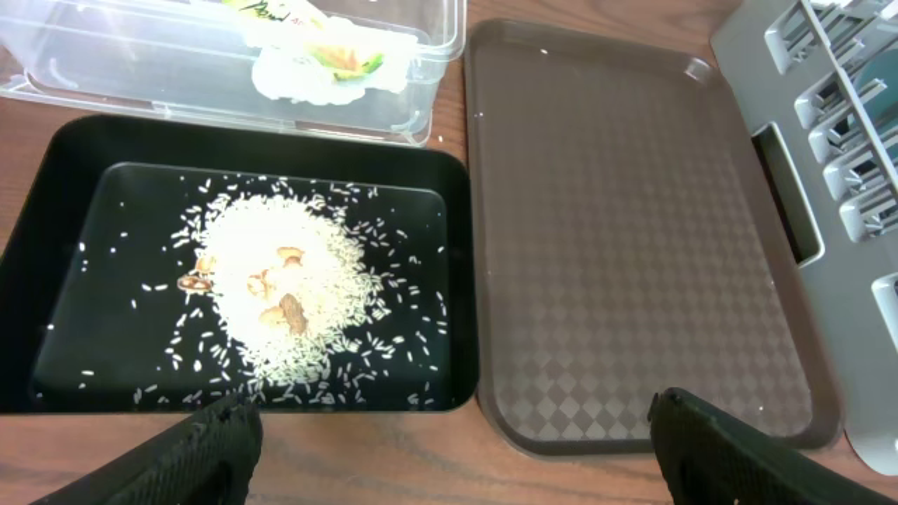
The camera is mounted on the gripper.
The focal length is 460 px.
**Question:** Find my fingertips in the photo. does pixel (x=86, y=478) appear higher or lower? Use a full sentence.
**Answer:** Pixel (x=86, y=478) is lower in the photo.

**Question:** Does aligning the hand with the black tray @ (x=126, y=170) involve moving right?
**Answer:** No

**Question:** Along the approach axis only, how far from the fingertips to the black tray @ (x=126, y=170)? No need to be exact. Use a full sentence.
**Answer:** In the gripper's forward direction, the gap from the tips to the black tray @ (x=126, y=170) measures 24 centimetres.

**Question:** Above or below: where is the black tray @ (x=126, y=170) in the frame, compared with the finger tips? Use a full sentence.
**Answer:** The black tray @ (x=126, y=170) appears above the finger tips in the frame.

